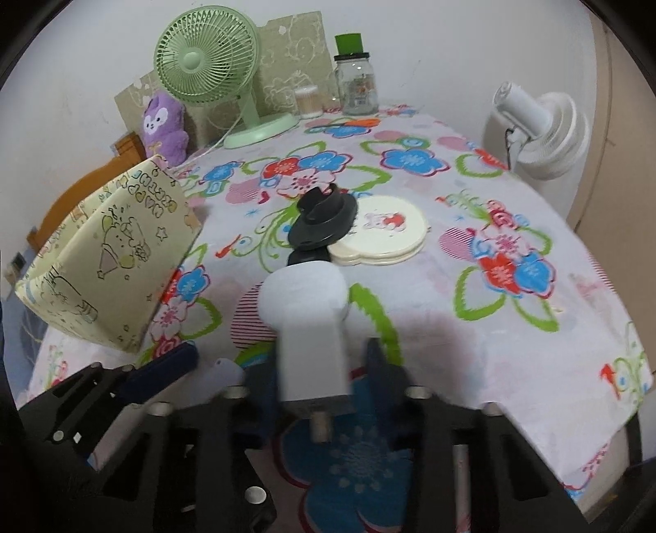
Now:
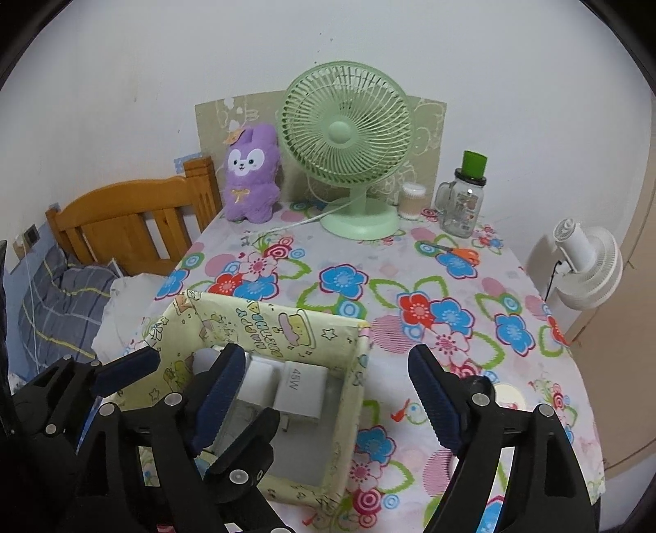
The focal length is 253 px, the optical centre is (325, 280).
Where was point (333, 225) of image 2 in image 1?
[231, 142]
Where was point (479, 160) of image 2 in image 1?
[352, 37]
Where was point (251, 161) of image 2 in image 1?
[158, 119]
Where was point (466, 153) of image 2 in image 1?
[337, 37]
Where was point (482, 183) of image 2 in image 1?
[364, 55]
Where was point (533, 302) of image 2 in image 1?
[451, 141]
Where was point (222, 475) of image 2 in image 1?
on the gripper
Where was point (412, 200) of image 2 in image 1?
[305, 98]
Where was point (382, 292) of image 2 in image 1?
[251, 167]
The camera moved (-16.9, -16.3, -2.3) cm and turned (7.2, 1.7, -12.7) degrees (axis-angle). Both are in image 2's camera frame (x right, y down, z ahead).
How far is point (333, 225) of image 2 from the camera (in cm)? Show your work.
Match in image 1: (231, 142)
Lens distortion: too large to triangulate
Estimated depth ≈ 50.1 cm
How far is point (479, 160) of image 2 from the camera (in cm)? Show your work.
Match in image 1: (352, 37)
Lens distortion: too large to triangulate
Estimated depth ≈ 38.7 cm
